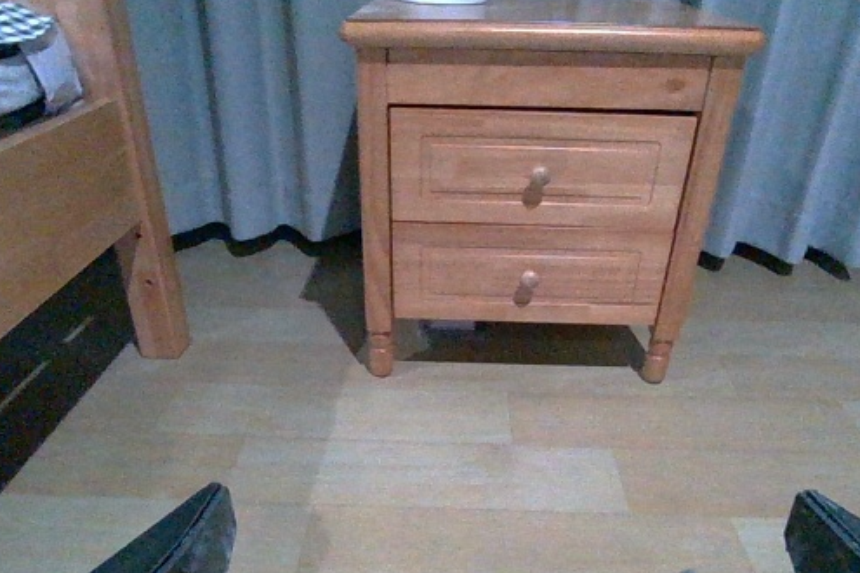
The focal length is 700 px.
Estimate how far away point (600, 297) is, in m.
0.911
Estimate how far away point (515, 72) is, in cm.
76.8
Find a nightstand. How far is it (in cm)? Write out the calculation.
Location: (541, 134)
Edge pixels: (362, 185), (713, 192)
Size in pixels = √((713 − 362)² + (192 − 185)²) = 351 px
Actual size ≈ 42.4 cm
Depth = focal length × actual size / size in pixels = 700 × 42.4 / 351 = 84.6 cm
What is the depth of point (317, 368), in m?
1.067
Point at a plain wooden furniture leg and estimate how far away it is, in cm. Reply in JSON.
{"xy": [370, 59], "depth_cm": 76.8}
